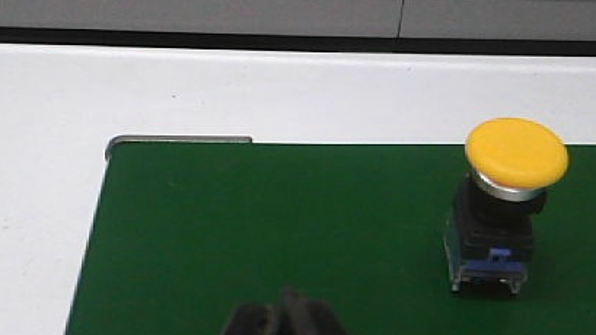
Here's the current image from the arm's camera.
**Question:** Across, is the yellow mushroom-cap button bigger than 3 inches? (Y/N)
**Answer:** N.

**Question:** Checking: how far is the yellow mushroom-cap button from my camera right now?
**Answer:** ~10.8 inches.

